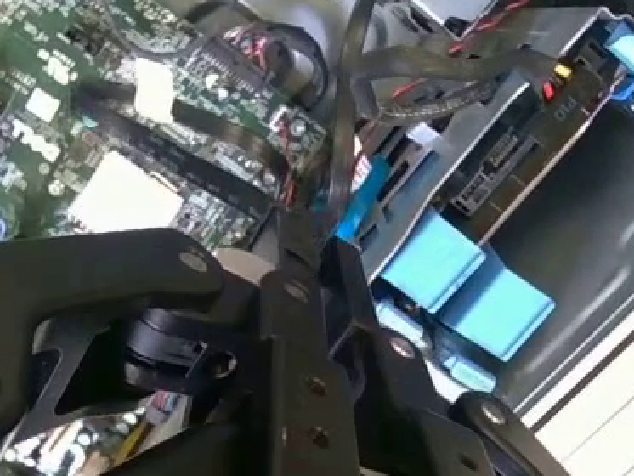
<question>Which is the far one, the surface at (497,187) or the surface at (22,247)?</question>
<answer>surface at (497,187)</answer>
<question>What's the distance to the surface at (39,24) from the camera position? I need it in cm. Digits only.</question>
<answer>31.5</answer>
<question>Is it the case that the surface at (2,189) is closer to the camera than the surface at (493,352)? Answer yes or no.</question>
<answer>No.</answer>
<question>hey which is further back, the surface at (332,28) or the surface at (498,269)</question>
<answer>surface at (332,28)</answer>
